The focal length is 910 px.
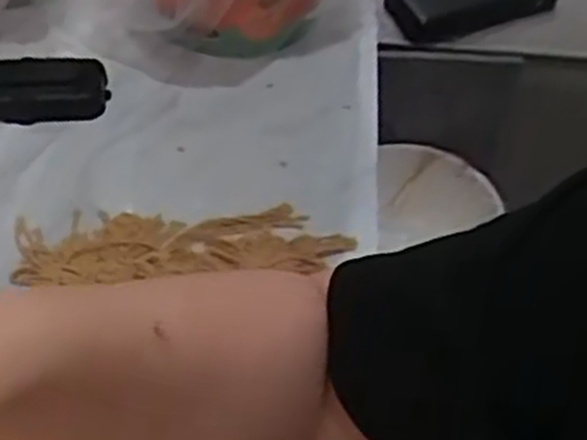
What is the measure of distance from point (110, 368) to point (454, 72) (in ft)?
1.945

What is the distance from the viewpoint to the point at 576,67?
84.8cm

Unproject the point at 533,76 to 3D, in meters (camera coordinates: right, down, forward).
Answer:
(0.217, -0.130, 0.840)

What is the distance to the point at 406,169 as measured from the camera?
2.900 feet

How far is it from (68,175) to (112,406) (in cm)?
32.6

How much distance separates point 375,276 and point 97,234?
21.0 cm

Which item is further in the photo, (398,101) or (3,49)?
(398,101)

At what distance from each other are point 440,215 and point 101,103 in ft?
1.240

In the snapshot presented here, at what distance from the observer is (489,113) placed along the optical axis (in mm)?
855

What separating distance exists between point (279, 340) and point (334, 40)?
38.1cm

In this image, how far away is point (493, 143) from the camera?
2.868 feet

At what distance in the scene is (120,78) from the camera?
66.0 cm

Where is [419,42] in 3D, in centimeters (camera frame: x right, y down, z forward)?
(11.3, -16.0, 83.1)

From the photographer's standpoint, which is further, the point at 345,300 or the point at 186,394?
the point at 345,300

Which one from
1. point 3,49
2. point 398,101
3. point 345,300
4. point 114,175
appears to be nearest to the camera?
point 345,300

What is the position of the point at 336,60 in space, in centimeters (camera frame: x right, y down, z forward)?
(3.2, -11.9, 68.5)

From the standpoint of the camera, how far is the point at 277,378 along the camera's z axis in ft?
1.245

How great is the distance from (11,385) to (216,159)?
0.384 meters

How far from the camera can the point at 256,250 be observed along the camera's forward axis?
547mm

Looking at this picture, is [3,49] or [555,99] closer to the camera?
[3,49]

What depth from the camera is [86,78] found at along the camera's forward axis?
0.639m

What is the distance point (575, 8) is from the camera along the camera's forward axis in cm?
87.2

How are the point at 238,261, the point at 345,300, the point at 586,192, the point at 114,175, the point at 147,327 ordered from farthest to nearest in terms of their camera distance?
1. the point at 114,175
2. the point at 238,261
3. the point at 345,300
4. the point at 586,192
5. the point at 147,327
